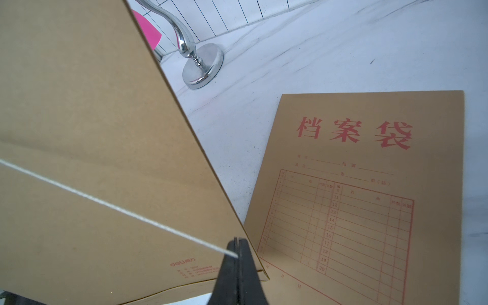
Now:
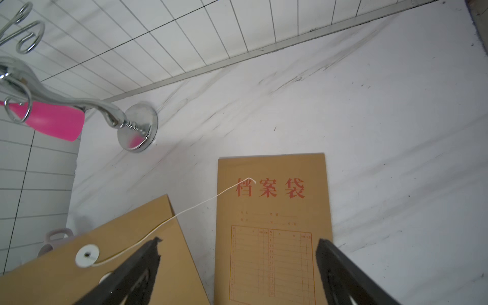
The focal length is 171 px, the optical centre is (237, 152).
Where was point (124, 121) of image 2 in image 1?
[192, 52]
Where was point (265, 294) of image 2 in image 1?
[311, 266]
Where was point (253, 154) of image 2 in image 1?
[330, 91]
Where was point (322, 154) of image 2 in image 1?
[460, 92]
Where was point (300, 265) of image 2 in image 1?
[381, 243]
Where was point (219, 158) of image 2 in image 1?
[283, 95]
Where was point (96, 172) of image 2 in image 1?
hidden
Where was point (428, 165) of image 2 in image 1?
out of view
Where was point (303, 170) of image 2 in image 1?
[414, 112]
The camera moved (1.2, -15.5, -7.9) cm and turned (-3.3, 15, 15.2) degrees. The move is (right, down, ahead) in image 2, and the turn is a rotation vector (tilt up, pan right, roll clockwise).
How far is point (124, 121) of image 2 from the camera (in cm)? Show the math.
Match in image 1: (192, 52)
Lens distortion: small, but non-square pixels can throw off triangulation
Depth by eye: about 49.2 cm
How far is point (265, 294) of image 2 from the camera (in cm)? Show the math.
Match in image 1: (311, 266)
Lens distortion: small, but non-square pixels can throw off triangulation
Depth by eye: about 33.8 cm
